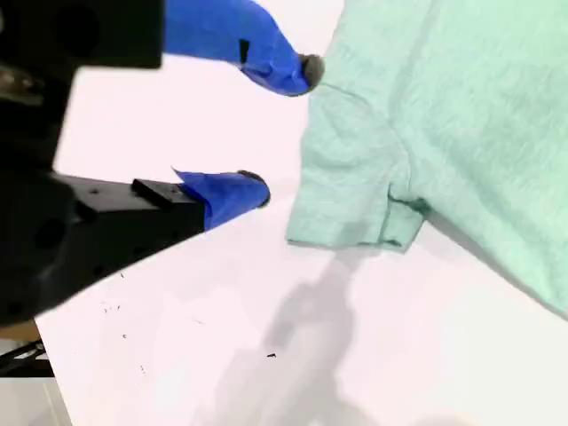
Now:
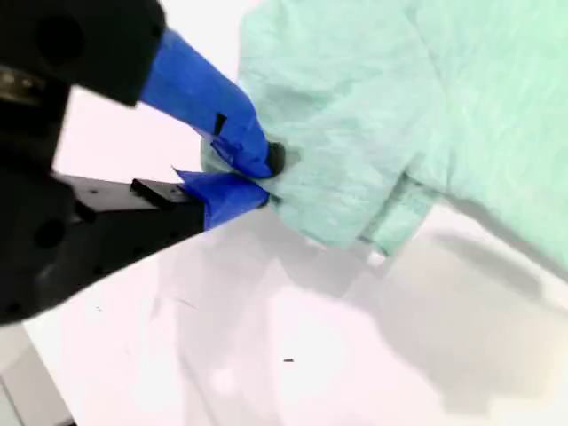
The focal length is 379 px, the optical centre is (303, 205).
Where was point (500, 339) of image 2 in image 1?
[398, 318]
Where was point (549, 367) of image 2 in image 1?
[424, 333]
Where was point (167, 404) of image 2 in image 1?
[168, 410]
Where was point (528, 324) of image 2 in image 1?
[412, 306]
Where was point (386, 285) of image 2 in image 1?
[335, 291]
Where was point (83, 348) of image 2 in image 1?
[104, 372]
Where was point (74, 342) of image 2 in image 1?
[96, 367]
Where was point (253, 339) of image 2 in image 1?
[244, 343]
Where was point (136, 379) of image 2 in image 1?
[145, 392]
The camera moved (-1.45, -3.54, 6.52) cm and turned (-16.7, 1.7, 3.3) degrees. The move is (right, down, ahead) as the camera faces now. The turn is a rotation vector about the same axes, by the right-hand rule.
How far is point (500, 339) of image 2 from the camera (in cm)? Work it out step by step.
Match in image 1: (398, 318)
Lens distortion: too large to triangulate
Depth ≈ 9.7 cm
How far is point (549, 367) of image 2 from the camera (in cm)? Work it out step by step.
Match in image 1: (424, 333)
Lens distortion: too large to triangulate
Depth ≈ 9.2 cm
